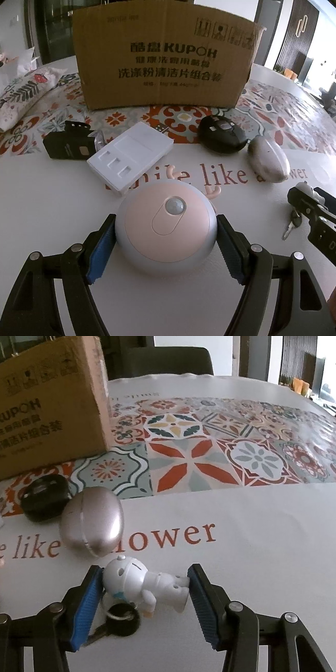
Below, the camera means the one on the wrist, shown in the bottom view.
the camera and the worktop located at 285,528 less than 30 cm apart?
Options: No | Yes
Yes
Pixel 143,470 vs pixel 11,547: is the first one nearer the camera?
Options: Yes | No
No
what depth is pixel 125,580 at
Options: 10 cm | 3 cm | 18 cm | 5 cm
10 cm
Compare the depth of pixel 194,529 and pixel 76,627; which is closer to the camera?
Options: pixel 194,529 | pixel 76,627
pixel 76,627
What's the distance from my viewpoint to pixel 81,396?
Options: 4 cm | 35 cm | 16 cm | 8 cm
16 cm
What depth would a depth sensor at the camera report for pixel 47,369?
Options: 13 cm | 25 cm
13 cm
